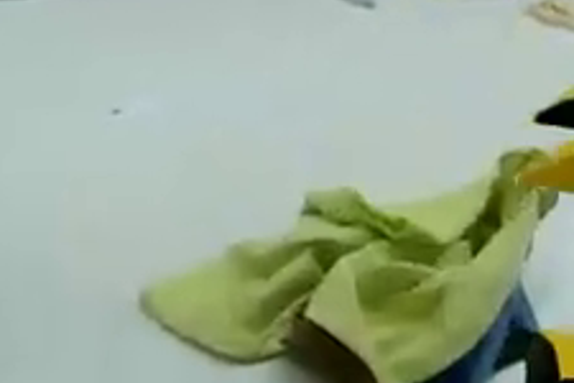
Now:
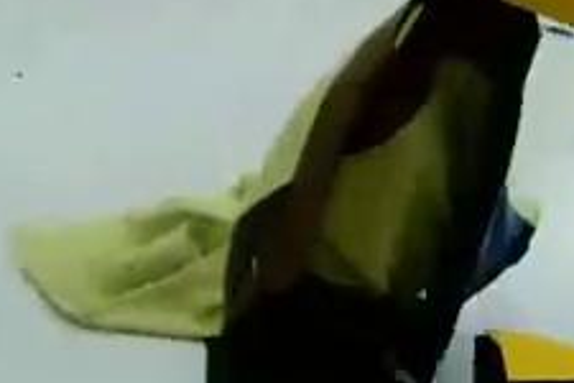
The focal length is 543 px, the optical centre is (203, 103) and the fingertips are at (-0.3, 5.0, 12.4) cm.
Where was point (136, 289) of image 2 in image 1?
[264, 317]
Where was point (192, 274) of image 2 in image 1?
[310, 296]
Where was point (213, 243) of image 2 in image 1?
[328, 266]
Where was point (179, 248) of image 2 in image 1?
[306, 275]
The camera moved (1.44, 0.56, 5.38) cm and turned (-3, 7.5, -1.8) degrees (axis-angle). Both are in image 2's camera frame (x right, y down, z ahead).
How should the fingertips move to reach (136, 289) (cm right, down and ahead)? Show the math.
Match in image 1: (264, 317)
Lens distortion: too large to triangulate
Estimated depth ~ 31.9 cm
Right of the camera ~ -4.1 cm
Down from the camera ~ 11.5 cm
Offset = (right, down, depth) - fingertips = (-4.1, 11.5, 31.9) - (-0.3, 5.0, 12.4) = (-3.8, 6.5, 19.5) cm
Between the fingers? no
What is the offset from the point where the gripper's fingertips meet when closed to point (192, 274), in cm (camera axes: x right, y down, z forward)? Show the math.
Match in image 1: (310, 296)
Lens distortion: too large to triangulate
Estimated depth ~ 31.7 cm
Right of the camera ~ -0.6 cm
Down from the camera ~ 10.3 cm
Offset = (right, down, depth) - fingertips = (-0.6, 10.3, 31.7) - (-0.3, 5.0, 12.4) = (-0.3, 5.3, 19.3) cm
Between the fingers? no
